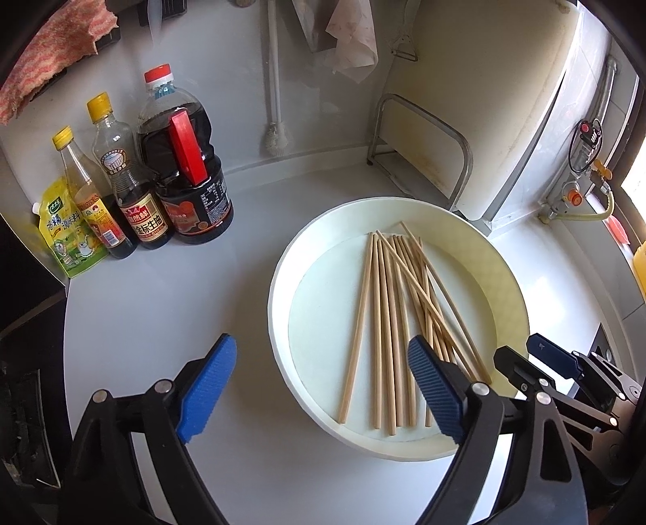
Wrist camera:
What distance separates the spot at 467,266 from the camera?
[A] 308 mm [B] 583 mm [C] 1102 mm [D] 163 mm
A
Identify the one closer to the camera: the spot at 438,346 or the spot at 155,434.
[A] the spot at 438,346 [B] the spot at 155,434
B
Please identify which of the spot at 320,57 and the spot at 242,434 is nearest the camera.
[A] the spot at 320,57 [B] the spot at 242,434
B
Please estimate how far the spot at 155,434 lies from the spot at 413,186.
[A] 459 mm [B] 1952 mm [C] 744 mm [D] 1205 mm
A
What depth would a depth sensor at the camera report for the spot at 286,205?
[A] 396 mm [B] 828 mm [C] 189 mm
A
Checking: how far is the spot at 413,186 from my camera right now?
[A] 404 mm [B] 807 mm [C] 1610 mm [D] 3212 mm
A
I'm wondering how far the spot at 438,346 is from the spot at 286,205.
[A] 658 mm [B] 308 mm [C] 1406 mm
B
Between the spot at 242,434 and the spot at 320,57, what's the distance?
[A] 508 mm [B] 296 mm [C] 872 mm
A
